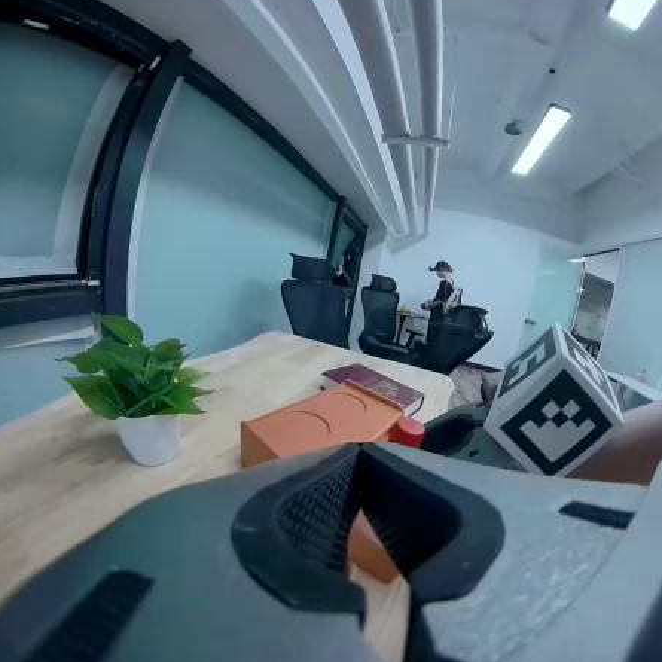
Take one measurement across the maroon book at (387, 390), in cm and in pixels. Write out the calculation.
Physical size ~ 25.9 cm
Edges: (326, 370), (423, 403)
Size in the image = sqrt((423 - 326)**2 + (403 - 370)**2) = 102 px
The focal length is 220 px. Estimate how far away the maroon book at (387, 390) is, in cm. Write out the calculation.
Depth = focal length * physical size / size in the image = 220 * 25.9 / 102 = 55.9 cm
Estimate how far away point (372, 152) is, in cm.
139.2
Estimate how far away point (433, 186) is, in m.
1.74
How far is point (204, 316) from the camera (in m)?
0.98
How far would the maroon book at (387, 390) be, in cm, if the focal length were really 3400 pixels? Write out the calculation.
Depth = focal length * physical size / size in the image = 3400 * 25.9 / 102 = 863.3 cm
